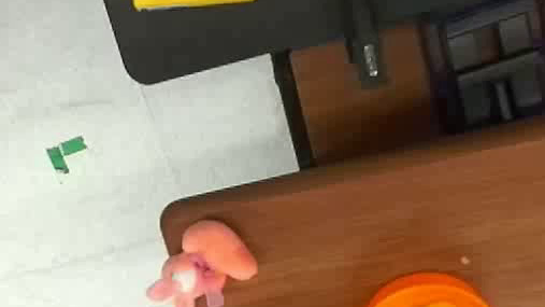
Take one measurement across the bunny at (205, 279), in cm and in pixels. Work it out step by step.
Actual size: about 4.6 cm
Edge pixels: (180, 251), (223, 299)
Size in pixels = sqrt((223 - 180)^2 + (299 - 251)^2) = 64 px
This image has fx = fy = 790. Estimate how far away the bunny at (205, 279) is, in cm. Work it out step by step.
Distance from the camera = focal length * actual size / size in pixels = 790 * 4.6 / 64 = 56.8 cm
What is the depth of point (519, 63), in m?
1.026
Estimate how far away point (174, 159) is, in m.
1.366
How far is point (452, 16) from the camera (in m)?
1.038
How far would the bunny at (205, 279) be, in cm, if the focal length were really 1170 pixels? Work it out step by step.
Distance from the camera = focal length * actual size / size in pixels = 1170 * 4.6 / 64 = 84.1 cm
